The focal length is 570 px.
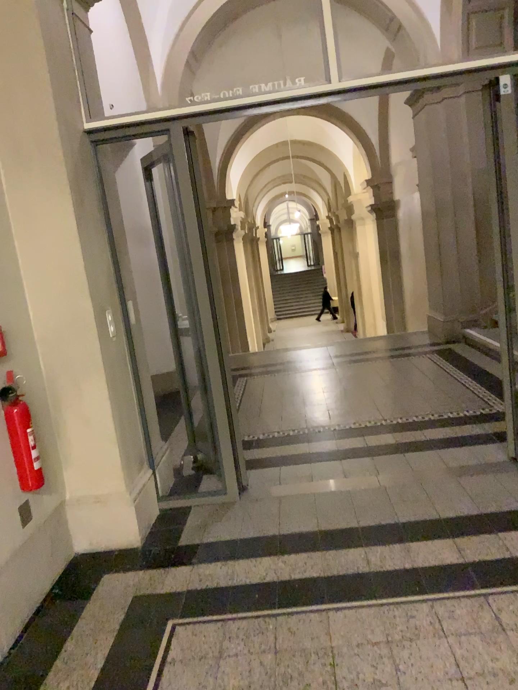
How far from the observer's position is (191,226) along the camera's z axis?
3139 millimetres

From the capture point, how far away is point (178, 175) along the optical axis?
3.16 metres

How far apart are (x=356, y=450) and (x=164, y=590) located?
1.81 meters

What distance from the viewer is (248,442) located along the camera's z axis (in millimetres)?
4375

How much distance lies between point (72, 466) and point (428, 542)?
1790 millimetres

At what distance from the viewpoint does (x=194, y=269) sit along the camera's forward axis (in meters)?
3.18

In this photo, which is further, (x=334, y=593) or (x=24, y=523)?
(x=24, y=523)

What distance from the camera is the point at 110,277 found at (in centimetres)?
308

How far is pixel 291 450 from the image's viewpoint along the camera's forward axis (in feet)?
13.4

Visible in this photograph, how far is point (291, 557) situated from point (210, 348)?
52.9 inches

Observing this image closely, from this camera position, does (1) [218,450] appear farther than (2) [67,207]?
Yes

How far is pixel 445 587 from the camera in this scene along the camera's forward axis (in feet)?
7.50

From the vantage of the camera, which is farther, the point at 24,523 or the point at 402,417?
the point at 402,417

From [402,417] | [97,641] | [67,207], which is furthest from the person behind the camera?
[402,417]

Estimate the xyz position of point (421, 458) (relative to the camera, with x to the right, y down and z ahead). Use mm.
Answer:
(1040, 770, 3656)

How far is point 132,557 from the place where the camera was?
2.86 meters

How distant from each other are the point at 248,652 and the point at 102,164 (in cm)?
247

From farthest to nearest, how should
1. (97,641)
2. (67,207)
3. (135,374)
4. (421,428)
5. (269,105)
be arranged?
1. (421,428)
2. (135,374)
3. (269,105)
4. (67,207)
5. (97,641)

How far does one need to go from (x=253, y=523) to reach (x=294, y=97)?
7.40 ft

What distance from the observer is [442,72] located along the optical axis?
2.97 meters

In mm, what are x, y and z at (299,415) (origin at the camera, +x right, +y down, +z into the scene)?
(357, 666, 4914)

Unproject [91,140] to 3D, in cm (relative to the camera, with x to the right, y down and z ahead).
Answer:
(-87, -103, 300)

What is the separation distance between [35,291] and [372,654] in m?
2.16
